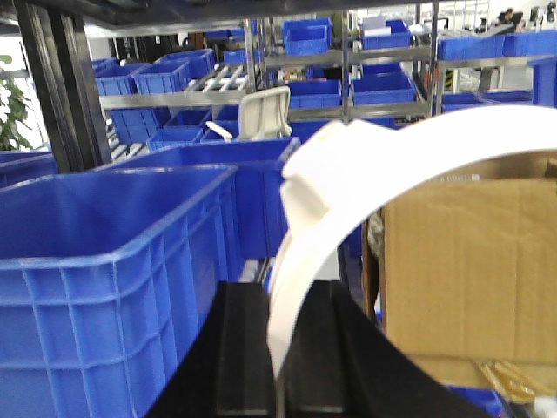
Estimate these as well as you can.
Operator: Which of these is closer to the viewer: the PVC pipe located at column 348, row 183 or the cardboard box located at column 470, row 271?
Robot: PVC pipe
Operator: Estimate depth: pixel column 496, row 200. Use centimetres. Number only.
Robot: 36.1
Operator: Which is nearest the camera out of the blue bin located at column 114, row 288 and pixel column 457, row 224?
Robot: blue bin located at column 114, row 288
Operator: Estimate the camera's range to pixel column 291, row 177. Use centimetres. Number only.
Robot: 10.8
